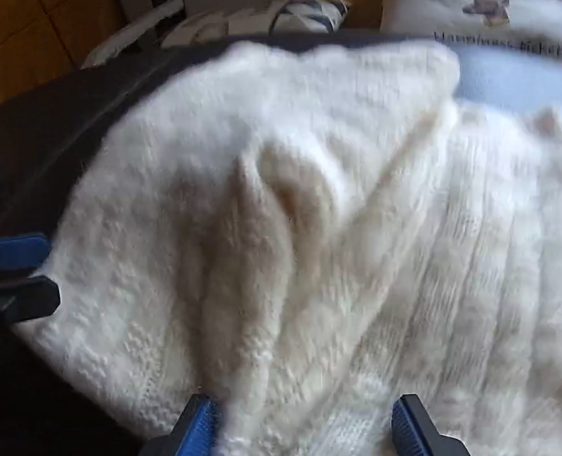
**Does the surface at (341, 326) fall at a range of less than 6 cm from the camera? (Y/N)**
N.

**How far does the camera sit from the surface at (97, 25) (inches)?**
54.9 in.

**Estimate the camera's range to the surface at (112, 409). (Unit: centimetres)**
11.4 cm.

